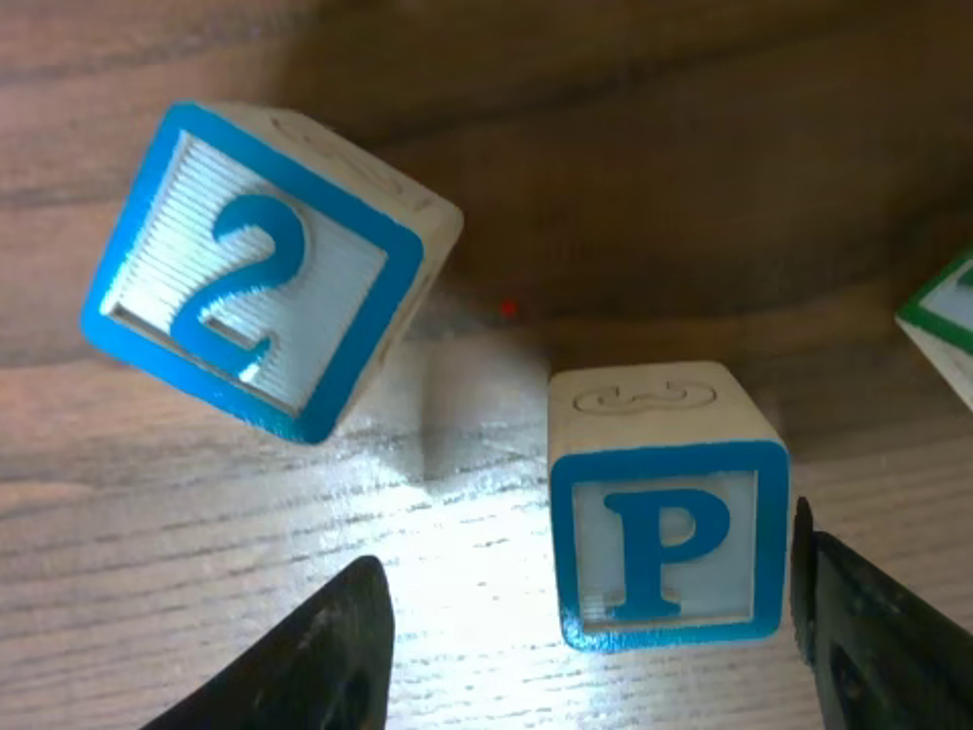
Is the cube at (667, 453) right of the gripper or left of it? Right.
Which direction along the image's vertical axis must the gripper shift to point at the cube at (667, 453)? Up.
